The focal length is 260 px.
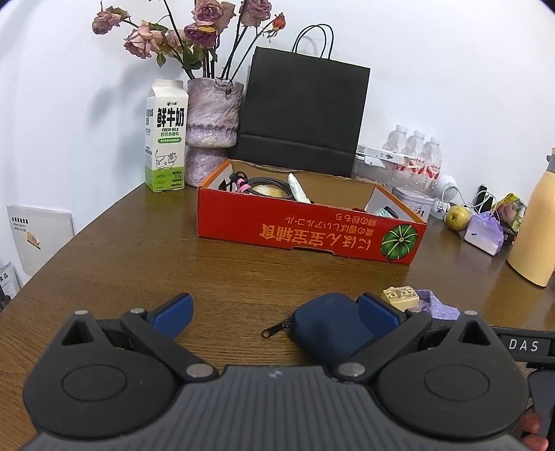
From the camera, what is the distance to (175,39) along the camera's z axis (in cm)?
41.5

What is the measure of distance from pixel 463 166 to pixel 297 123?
594mm

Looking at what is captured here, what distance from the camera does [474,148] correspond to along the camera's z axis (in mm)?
639

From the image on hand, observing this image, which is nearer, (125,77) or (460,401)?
(460,401)

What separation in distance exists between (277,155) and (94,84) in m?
0.575

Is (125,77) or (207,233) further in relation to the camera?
(125,77)

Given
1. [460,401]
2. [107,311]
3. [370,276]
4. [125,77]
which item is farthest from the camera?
[125,77]

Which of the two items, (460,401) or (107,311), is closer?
(460,401)

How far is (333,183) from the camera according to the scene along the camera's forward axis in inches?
21.13

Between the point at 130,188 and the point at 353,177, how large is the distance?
599 mm

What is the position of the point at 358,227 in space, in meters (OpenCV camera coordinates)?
(0.110, -0.006, 0.335)

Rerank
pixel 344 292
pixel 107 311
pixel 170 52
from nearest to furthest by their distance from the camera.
pixel 107 311 < pixel 344 292 < pixel 170 52

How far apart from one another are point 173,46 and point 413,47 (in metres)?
0.624

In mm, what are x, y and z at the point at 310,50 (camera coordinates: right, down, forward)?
(86, -453, 528)

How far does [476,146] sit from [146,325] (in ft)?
3.148

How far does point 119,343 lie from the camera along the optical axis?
7.9 cm

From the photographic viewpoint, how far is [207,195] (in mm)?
318

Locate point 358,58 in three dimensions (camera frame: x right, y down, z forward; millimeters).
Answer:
(214, -449, 536)

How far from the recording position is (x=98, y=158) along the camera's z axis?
601mm

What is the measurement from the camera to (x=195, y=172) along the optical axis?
0.536 m

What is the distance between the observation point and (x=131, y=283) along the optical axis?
0.236 metres

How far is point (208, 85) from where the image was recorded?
44.5 cm

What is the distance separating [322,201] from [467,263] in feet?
1.115
